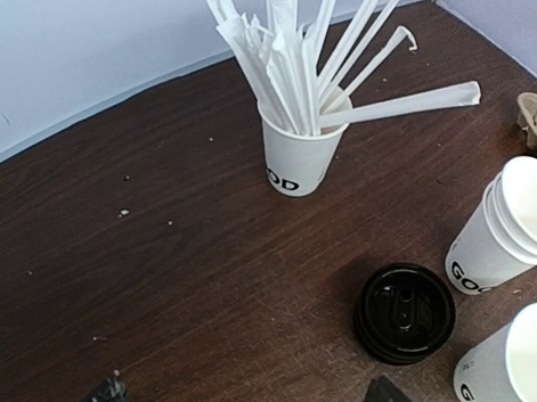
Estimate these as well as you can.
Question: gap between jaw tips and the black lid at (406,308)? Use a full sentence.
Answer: The separation between the fingertips and the black lid at (406,308) measures 26.9 cm.

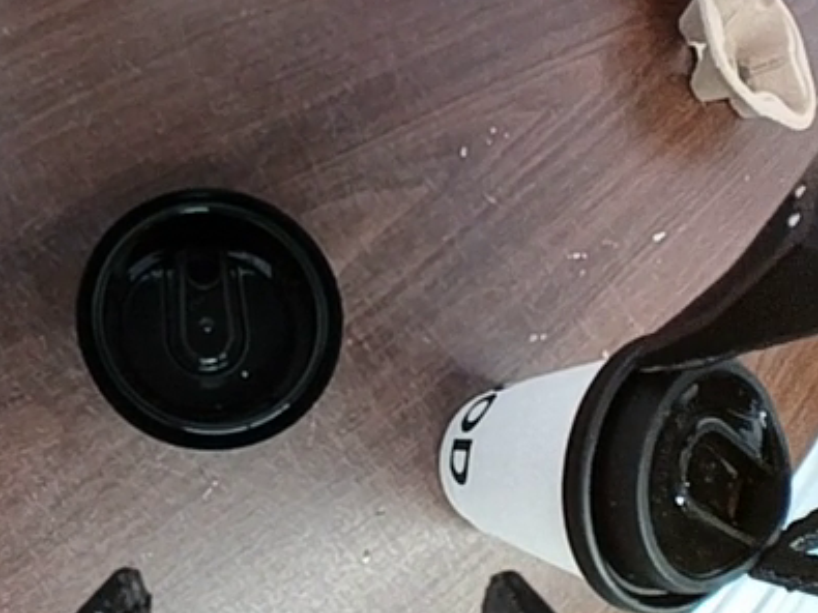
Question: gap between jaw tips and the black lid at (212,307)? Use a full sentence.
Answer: The separation between the fingertips and the black lid at (212,307) measures 15.9 cm.

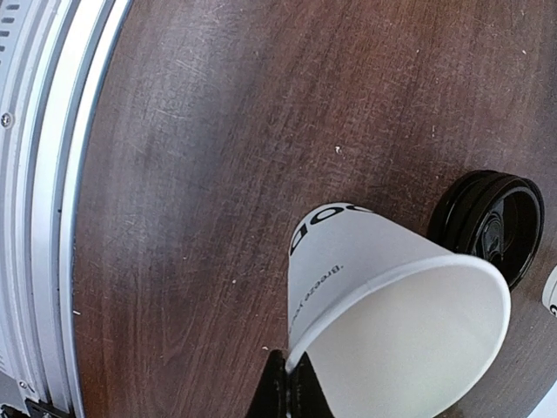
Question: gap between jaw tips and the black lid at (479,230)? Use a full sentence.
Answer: The separation between the fingertips and the black lid at (479,230) measures 12.5 cm.

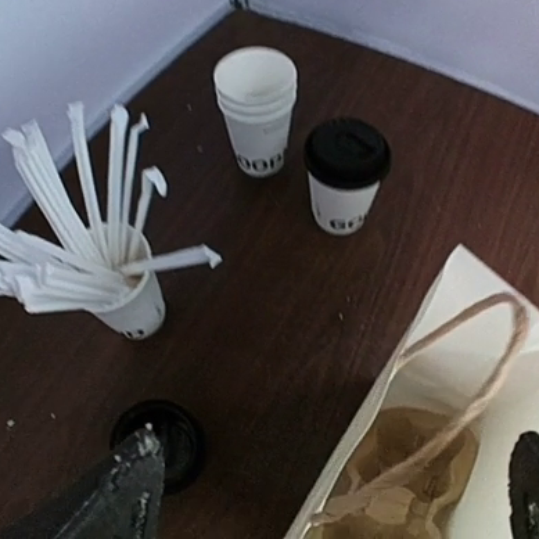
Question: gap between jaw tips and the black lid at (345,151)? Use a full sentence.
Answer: The separation between the fingertips and the black lid at (345,151) measures 37.6 cm.

